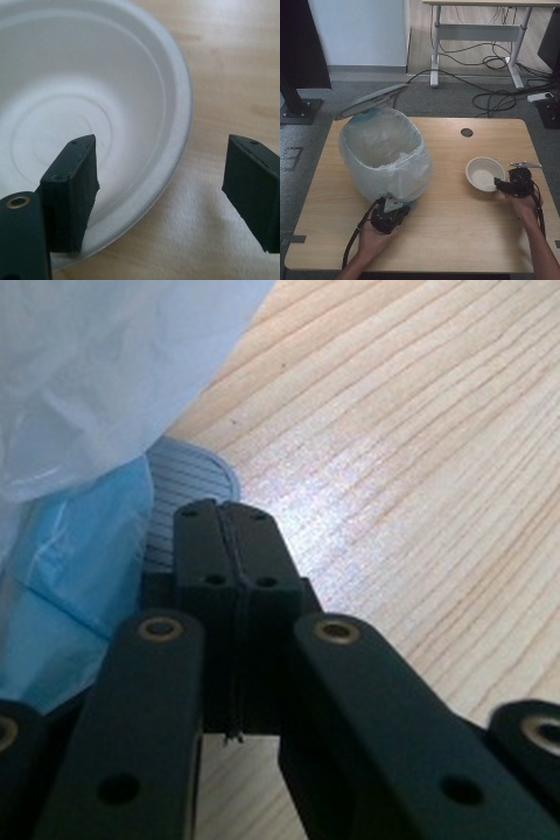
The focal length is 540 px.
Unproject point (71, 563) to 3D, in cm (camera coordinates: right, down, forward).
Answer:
(-4.1, 0.1, 10.0)

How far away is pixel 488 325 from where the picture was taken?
0.20 m

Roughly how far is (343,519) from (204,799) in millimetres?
76

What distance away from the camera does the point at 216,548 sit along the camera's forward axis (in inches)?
3.65

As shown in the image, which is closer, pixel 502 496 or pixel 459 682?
pixel 459 682

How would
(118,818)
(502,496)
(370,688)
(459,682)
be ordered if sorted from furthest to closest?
1. (502,496)
2. (459,682)
3. (370,688)
4. (118,818)

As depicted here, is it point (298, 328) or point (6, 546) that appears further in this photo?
point (298, 328)

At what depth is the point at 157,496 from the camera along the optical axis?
0.417 ft

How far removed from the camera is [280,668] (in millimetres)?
85

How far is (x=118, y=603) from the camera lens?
100 mm

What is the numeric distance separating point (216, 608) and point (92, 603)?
0.03 meters

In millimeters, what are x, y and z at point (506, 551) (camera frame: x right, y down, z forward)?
(56, -2, 147)

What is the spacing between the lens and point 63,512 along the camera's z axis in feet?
0.34

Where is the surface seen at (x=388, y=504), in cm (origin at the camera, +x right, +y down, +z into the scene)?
(2.7, -1.5, 14.8)

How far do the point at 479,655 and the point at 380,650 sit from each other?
65 mm

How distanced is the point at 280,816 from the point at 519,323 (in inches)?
7.13

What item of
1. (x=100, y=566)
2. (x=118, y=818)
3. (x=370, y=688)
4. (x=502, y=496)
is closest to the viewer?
(x=118, y=818)

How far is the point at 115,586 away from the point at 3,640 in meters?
0.02

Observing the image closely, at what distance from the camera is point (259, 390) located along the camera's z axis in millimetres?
163

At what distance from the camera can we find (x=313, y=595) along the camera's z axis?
0.296 feet

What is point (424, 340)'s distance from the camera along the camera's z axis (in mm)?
188

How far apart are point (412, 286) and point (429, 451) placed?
8.1 centimetres

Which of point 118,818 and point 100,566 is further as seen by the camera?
point 100,566
